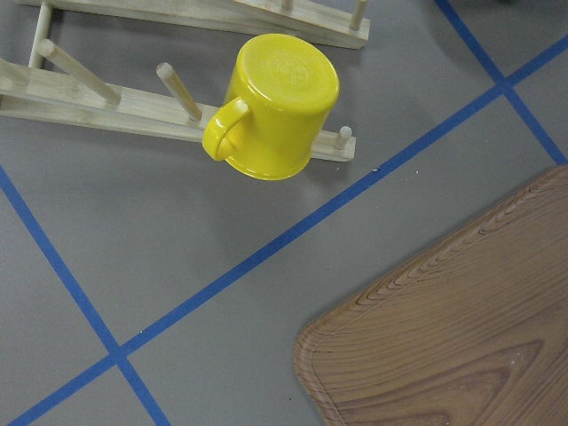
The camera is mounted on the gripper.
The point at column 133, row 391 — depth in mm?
The depth is 337 millimetres.
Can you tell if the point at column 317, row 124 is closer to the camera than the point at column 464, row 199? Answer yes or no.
Yes
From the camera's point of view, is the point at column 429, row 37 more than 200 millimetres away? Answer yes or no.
Yes
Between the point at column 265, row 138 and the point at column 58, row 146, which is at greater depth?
That's the point at column 58, row 146.
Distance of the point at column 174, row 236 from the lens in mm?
Approximately 346 millimetres.
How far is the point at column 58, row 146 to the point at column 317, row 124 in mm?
Approximately 231 millimetres.
